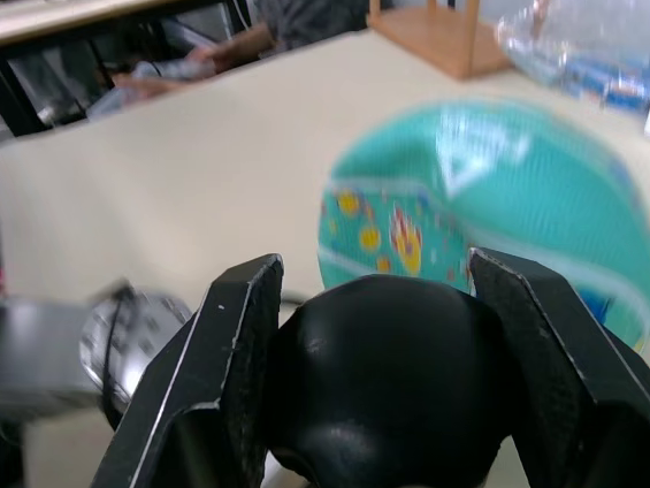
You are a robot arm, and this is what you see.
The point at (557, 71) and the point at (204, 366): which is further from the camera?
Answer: point at (557, 71)
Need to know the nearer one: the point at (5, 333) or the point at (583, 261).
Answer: point at (583, 261)
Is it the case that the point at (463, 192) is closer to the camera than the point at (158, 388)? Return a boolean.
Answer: false
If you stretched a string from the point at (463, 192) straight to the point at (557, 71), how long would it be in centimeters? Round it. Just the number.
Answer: 47
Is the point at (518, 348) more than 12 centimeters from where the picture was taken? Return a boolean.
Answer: false
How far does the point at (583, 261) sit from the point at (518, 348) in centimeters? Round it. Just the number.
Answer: 13
